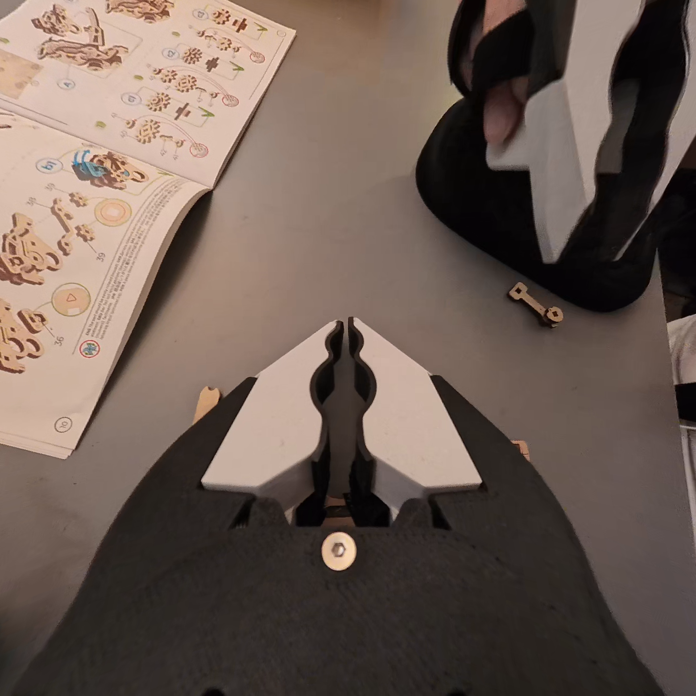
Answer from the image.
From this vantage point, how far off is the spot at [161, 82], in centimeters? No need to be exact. Close to 18 cm.
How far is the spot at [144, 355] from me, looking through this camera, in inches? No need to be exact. Close to 5 in.
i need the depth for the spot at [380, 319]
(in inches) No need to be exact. It's about 7 in away.
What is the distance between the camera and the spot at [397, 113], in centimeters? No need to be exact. Roughly 22 cm from the viewpoint.
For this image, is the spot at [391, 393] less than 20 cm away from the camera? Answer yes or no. Yes.
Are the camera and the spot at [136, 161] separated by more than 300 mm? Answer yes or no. No.
